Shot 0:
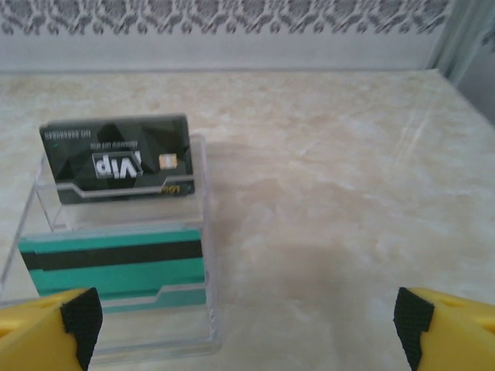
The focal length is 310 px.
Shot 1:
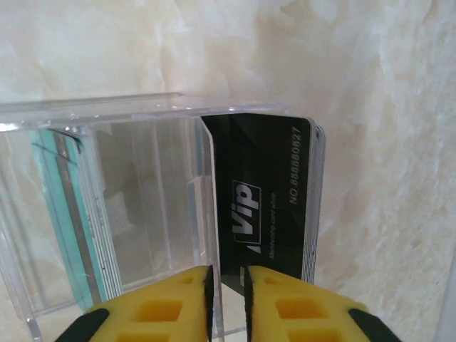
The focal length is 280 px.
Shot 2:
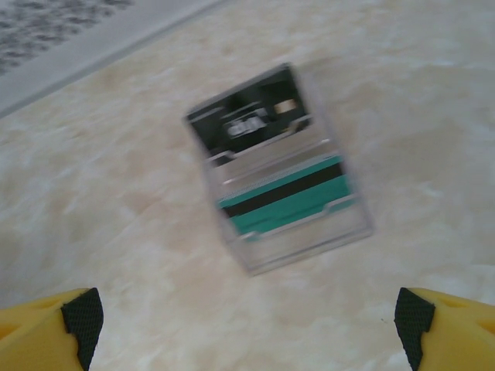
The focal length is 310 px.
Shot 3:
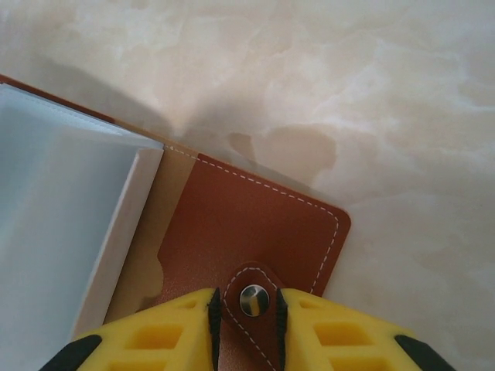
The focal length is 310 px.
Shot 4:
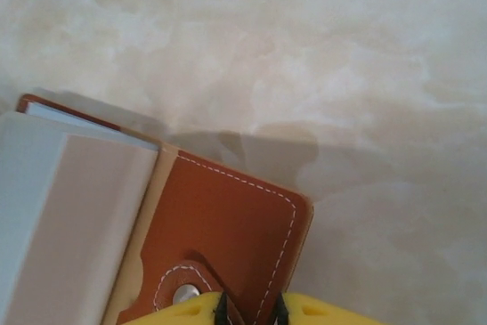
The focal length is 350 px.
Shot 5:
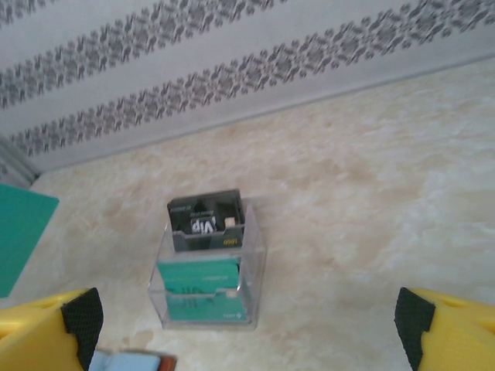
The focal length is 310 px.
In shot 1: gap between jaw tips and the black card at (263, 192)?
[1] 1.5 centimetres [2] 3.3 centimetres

2

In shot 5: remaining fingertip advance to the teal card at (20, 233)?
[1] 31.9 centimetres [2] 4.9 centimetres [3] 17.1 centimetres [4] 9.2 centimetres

4

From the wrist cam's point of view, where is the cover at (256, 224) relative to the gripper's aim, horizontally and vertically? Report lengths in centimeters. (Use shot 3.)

right 0.3 centimetres and up 1.4 centimetres

